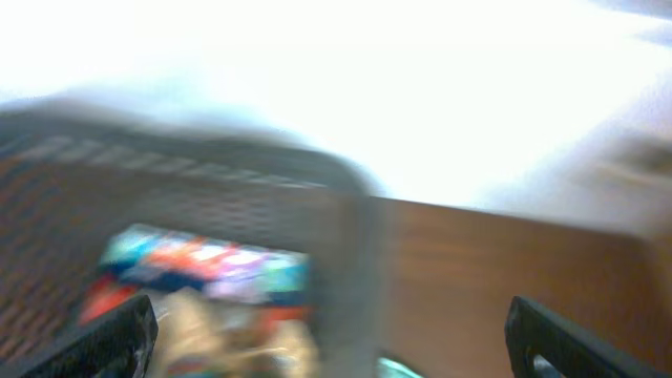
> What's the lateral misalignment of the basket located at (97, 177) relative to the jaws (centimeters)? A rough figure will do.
29 cm to the left.
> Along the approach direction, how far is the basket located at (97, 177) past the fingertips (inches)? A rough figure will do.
12 in.
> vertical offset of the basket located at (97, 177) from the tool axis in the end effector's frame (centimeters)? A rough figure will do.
9 cm down.
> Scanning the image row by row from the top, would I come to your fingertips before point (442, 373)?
Yes.
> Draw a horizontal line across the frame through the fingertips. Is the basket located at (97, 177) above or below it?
Above.
